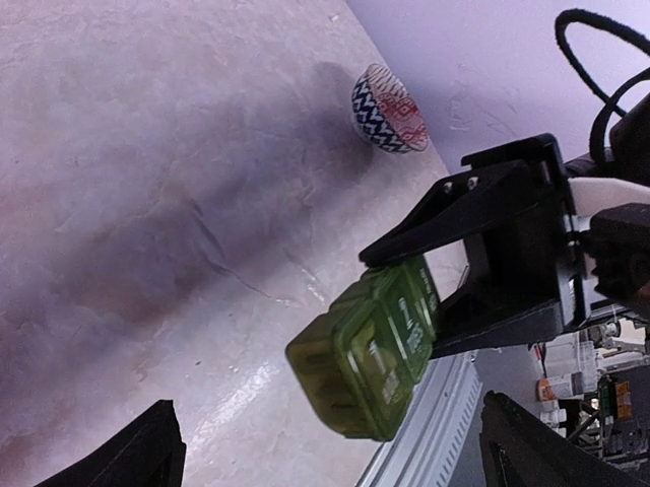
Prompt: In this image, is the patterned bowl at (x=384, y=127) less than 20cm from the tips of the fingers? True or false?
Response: False.

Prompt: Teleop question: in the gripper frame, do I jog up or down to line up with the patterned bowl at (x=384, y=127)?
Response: Up.

